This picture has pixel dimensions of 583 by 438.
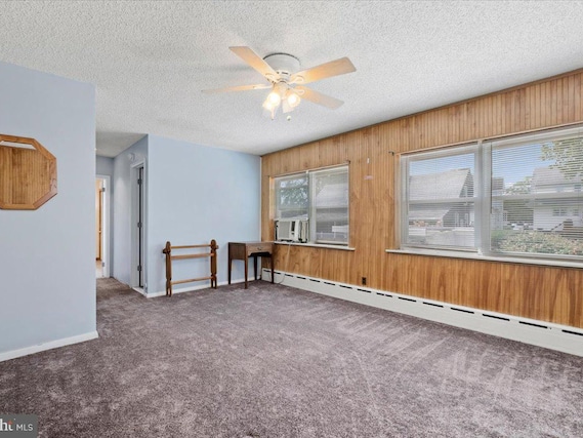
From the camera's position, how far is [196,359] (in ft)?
8.11

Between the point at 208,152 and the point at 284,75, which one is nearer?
the point at 284,75

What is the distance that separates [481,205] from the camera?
3.17 meters

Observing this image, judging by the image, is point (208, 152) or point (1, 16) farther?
point (208, 152)

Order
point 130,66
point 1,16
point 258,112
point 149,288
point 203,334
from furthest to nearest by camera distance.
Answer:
point 149,288 → point 258,112 → point 203,334 → point 130,66 → point 1,16

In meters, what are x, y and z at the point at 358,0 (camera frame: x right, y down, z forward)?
(0.39, -1.29, 1.77)

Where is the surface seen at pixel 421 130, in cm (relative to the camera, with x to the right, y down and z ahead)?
(158, -107, 360)

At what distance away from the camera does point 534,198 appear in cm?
283

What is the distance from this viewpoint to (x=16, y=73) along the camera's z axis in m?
2.55

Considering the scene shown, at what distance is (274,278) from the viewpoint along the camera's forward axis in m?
5.47

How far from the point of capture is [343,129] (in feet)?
14.2

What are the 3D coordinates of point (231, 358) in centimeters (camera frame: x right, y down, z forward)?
(-50, 116, 249)

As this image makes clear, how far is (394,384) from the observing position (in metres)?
2.10

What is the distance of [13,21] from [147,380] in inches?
102

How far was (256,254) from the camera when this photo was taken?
17.3 ft

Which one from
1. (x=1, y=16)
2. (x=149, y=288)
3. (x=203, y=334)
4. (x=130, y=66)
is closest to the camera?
(x=1, y=16)

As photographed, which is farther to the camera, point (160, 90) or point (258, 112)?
point (258, 112)

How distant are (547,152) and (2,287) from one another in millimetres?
4927

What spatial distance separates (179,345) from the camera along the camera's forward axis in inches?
109

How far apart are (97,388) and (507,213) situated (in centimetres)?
382

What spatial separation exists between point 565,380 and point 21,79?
491 cm

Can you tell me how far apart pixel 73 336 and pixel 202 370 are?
1.44m

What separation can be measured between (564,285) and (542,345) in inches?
22.6
